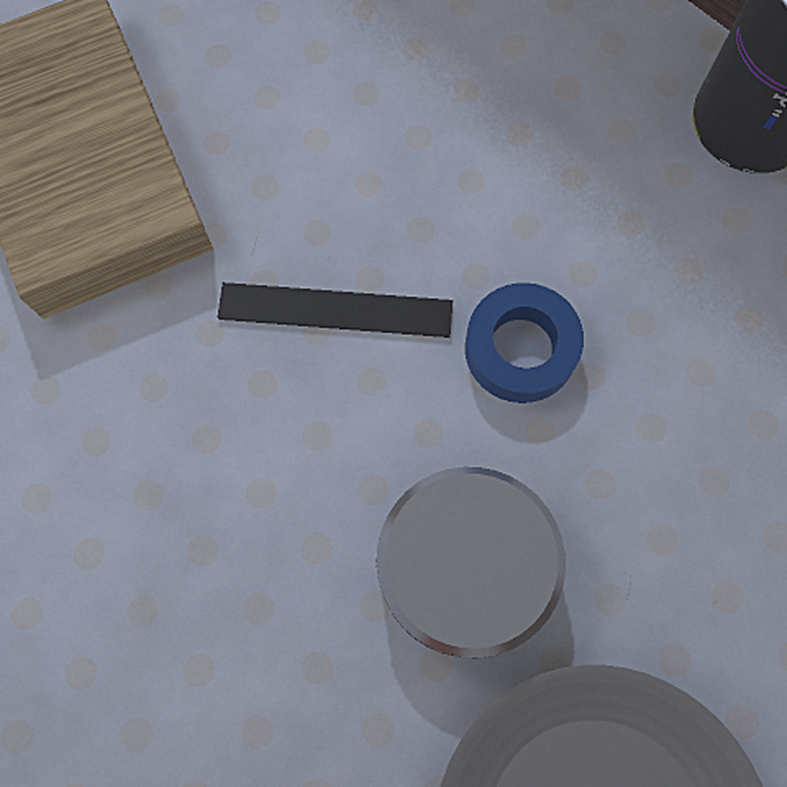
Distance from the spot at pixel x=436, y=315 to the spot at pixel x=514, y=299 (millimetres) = 41
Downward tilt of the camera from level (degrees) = 74
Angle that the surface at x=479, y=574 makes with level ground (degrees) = 0
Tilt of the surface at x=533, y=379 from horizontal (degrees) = 0
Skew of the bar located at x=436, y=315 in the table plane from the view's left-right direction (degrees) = 5
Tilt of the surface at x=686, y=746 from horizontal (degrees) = 29
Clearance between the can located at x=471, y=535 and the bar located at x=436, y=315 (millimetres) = 74
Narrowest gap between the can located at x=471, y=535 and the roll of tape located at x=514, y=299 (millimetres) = 42
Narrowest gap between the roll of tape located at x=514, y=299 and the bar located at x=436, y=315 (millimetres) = 8
